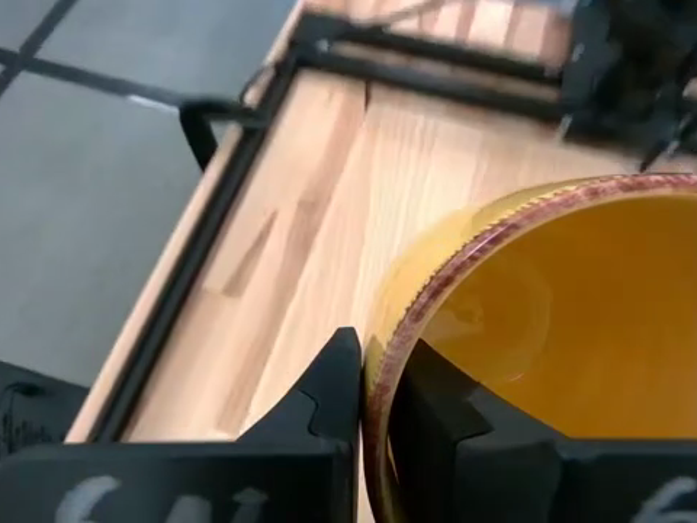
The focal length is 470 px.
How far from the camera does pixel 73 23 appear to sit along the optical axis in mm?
1757

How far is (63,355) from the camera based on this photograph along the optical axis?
4.088 ft

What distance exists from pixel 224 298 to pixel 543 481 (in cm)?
43.2

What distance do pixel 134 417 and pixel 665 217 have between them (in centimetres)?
41.8

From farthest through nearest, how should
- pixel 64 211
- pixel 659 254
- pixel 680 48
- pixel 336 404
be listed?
pixel 64 211 → pixel 680 48 → pixel 659 254 → pixel 336 404

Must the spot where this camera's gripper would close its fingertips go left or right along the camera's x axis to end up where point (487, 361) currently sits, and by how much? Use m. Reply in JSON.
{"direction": "right", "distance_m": 0.036}

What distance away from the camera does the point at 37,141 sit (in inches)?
60.31

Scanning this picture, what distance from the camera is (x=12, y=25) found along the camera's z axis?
1.75 m

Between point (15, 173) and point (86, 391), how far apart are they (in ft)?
3.89

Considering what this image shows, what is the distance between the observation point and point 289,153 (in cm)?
51.6

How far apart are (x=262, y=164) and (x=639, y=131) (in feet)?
1.31

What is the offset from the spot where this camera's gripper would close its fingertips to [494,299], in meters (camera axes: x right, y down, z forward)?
(0.037, -0.009, 0.028)

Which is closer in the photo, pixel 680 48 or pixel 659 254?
pixel 659 254

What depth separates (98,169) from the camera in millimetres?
1491

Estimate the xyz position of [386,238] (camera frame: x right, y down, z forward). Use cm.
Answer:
(3.8, -2.3, 47.7)

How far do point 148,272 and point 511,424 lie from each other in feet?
4.67

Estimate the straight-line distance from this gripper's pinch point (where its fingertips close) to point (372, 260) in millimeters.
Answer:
358

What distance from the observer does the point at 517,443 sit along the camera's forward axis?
0.06 metres

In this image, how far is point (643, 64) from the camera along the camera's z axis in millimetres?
448

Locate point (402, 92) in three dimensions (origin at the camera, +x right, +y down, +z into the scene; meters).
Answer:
(0.063, -0.197, 0.554)

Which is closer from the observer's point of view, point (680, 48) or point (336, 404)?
point (336, 404)

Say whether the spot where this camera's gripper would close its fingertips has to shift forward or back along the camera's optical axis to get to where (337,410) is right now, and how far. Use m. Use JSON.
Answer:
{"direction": "back", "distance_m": 0.044}

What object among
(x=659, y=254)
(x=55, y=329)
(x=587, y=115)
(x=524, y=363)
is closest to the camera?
(x=659, y=254)

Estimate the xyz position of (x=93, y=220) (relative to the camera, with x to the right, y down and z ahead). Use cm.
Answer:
(-79.1, -12.8, 141.6)

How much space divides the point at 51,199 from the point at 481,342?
5.400ft

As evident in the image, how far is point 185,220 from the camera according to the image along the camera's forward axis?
1.557 ft

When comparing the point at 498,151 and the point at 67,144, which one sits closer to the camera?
the point at 498,151
